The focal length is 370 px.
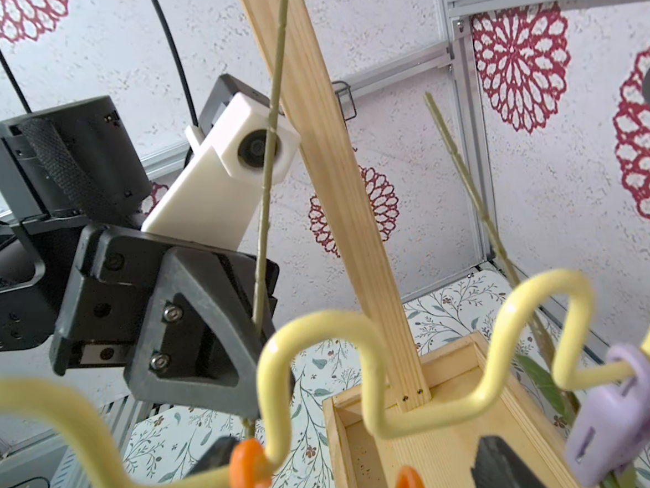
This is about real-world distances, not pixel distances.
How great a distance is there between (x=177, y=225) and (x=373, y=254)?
0.236m

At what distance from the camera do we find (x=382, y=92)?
0.605m

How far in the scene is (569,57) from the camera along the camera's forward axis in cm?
38.9

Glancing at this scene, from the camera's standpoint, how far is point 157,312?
175mm

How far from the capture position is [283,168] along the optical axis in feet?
0.611

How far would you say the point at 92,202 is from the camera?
0.218 metres

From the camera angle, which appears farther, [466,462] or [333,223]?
[466,462]

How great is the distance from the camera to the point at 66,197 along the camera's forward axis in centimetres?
22.1

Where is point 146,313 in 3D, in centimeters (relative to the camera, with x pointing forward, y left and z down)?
(17.9, 8.1, 3.0)

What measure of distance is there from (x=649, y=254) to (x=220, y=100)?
17.66 inches

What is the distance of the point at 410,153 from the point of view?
654 mm

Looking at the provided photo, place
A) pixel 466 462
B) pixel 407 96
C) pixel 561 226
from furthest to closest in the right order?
pixel 407 96 → pixel 561 226 → pixel 466 462

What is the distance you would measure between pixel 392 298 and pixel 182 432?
446mm

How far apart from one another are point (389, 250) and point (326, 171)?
1.335ft

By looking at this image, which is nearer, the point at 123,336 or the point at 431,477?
the point at 123,336

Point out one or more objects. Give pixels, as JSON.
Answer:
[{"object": "hanger", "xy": [320, 324]}]

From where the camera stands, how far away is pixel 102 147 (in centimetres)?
21.6

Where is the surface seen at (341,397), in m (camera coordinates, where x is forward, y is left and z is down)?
(0.502, -0.025, 0.194)
